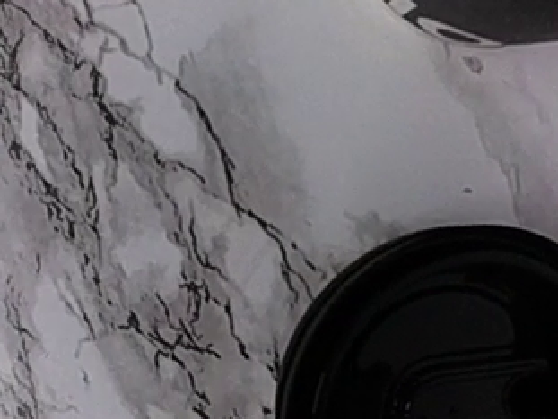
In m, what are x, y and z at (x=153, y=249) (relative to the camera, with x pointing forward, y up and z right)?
(0.156, -0.010, -0.032)

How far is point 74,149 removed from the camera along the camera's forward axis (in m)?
0.152

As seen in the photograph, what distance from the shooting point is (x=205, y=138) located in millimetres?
154

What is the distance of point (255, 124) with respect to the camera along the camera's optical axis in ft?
0.505

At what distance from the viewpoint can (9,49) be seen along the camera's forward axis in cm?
14.9

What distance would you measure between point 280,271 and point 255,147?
0.032m

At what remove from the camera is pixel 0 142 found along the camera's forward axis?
0.151m

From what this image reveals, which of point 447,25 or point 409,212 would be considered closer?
point 447,25

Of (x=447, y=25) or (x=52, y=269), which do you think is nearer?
(x=447, y=25)

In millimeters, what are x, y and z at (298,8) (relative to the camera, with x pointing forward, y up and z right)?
(151, 51, 4)

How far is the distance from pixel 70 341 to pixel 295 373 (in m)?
0.062

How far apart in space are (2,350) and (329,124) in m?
0.108

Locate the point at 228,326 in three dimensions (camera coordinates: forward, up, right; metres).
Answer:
(0.159, -0.031, -0.013)

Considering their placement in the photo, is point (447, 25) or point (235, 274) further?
point (235, 274)

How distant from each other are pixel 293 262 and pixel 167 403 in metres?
0.052

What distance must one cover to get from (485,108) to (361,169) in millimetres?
37

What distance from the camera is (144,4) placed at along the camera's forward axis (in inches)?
5.87

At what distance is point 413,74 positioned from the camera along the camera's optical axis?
0.506 ft

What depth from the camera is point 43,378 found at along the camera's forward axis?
15.9 cm

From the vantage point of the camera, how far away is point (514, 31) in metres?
0.103

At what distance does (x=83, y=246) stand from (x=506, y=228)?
10.7 centimetres
